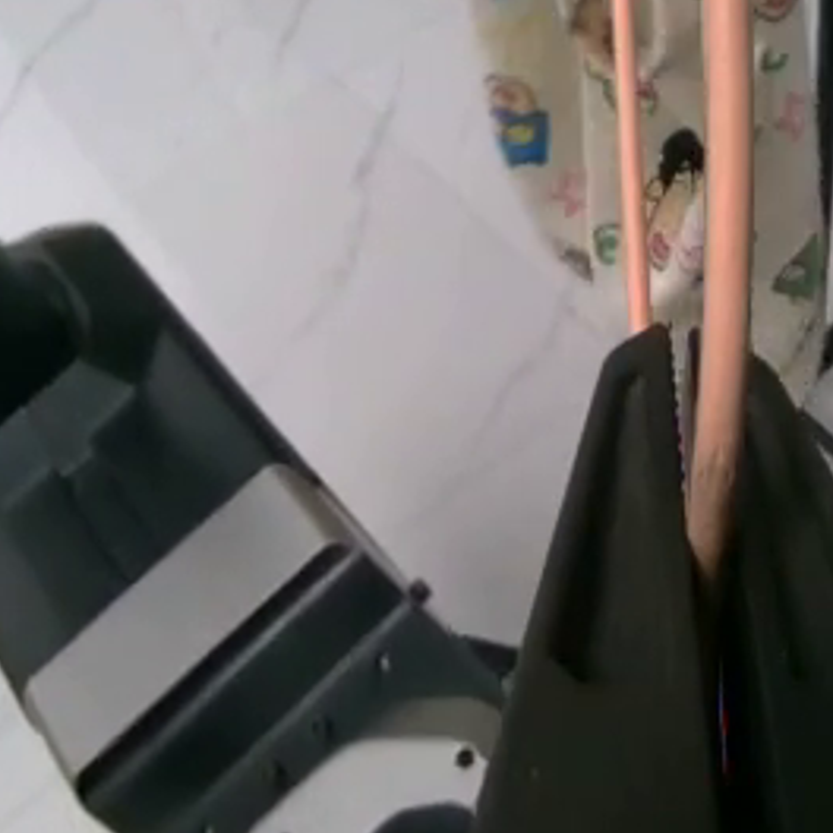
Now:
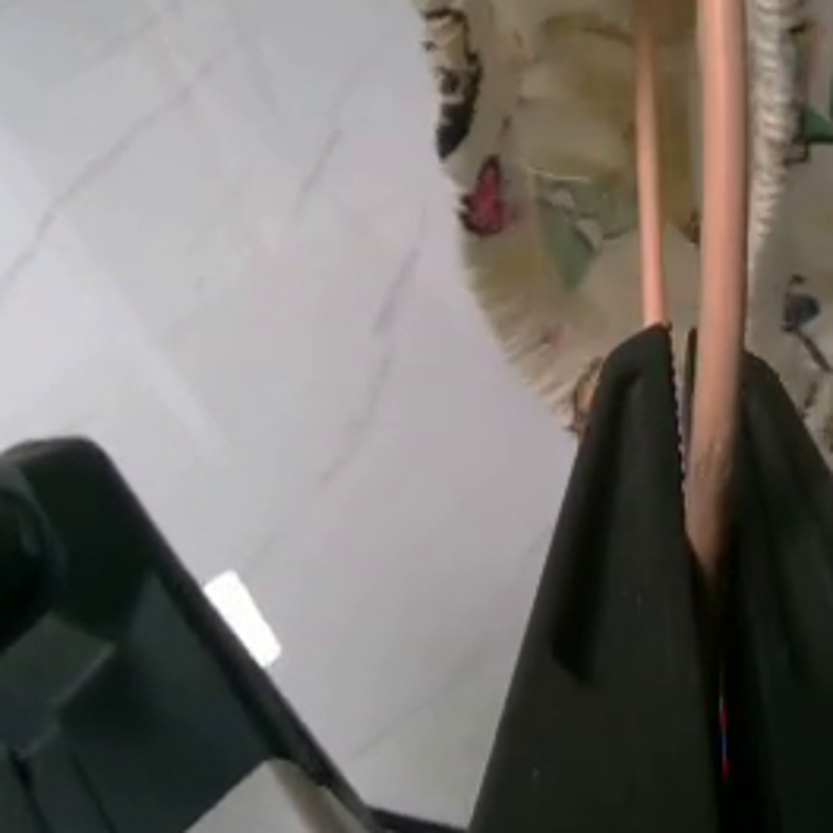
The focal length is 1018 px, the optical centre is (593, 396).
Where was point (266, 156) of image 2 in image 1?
[240, 12]
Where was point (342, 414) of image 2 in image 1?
[324, 264]
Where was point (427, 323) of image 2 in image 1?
[404, 176]
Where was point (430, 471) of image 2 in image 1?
[410, 316]
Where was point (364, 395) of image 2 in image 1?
[344, 246]
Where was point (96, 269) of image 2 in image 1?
[75, 127]
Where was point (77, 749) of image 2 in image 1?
[109, 467]
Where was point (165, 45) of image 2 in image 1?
out of view
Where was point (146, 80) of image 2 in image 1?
out of view
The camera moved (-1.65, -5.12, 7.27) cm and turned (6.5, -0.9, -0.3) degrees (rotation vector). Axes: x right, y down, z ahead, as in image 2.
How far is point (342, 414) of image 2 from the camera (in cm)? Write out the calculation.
Same point in image 1: (324, 264)
Lens distortion: small
Corrected for the turn = (324, 264) rotated by (-6.5, 0.9, 0.3) degrees = (344, 379)
Disparity in y = 379 - 414 = -35 px
Pixels from centre = 379 - 396 = -17 px
Depth = (focal length · move down - pixels from centre · move ahead) / disparity = (1018 · (-5.12) - (-17) · 7.27) / (-35) = (-5212.16 - (-123.59)) / (-35) = -5088.57 / (-35) = 145.4 cm
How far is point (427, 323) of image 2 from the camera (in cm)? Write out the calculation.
Same point in image 1: (404, 176)
Lens distortion: small
Corrected for the turn = (404, 176) rotated by (-6.5, 0.9, 0.3) degrees = (425, 294)
Disparity in y = 294 - 323 = -29 px
Pixels from centre = 294 - 396 = -102 px
Depth = (focal length · move down - pixels from centre · move ahead) / disparity = (1018 · (-5.12) - (-102) · 7.27) / (-29) = (-5212.16 - (-741.54)) / (-29) = -4470.62 / (-29) = 154.2 cm
